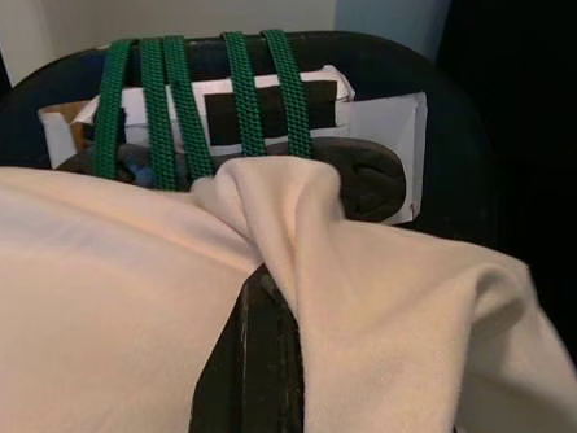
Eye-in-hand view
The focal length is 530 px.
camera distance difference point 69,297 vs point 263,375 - 35 millimeters
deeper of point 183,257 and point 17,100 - point 17,100
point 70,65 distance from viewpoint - 327 millimeters
